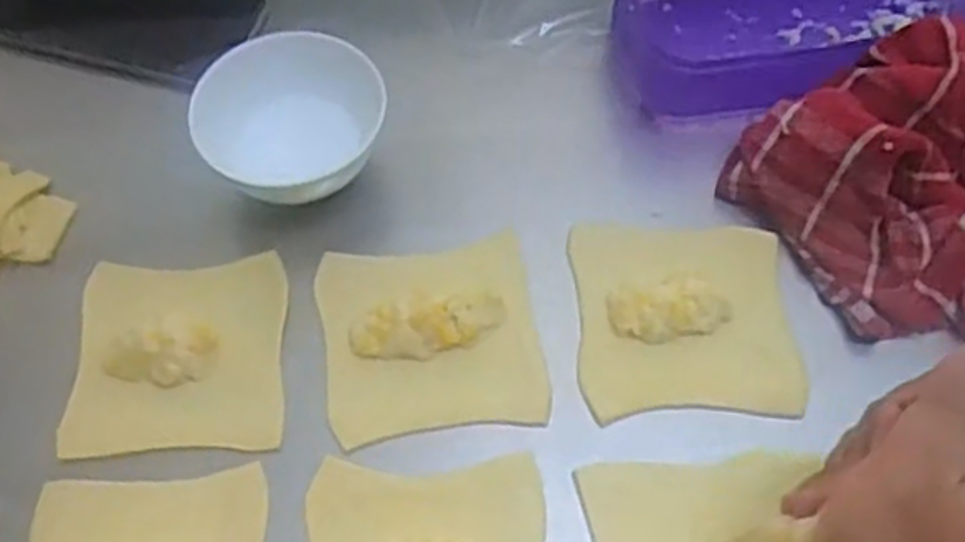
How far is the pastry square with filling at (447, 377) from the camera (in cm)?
50.1
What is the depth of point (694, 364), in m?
0.499
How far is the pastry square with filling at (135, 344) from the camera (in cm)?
49.5
